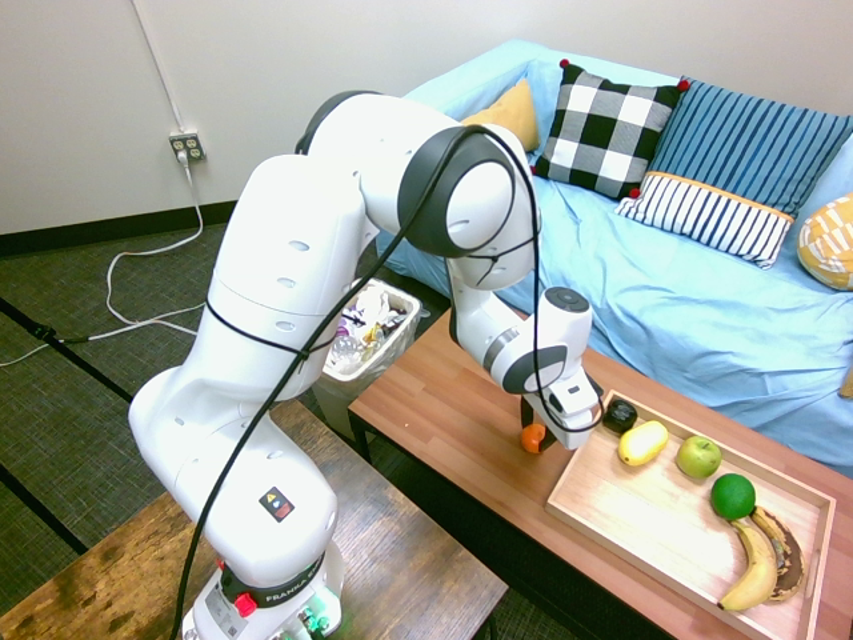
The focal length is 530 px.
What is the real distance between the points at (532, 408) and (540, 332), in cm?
27.5
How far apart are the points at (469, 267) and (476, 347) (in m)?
0.217
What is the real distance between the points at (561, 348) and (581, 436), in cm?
18.4
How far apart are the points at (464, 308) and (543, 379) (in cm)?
15.2
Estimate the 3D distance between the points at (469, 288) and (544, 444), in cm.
37.6
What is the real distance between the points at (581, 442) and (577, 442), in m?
0.010
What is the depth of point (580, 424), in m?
0.838
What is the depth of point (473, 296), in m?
0.762
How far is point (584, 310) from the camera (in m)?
0.761
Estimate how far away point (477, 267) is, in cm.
58.7
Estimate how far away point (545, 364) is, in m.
0.739
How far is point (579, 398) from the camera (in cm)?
82.7
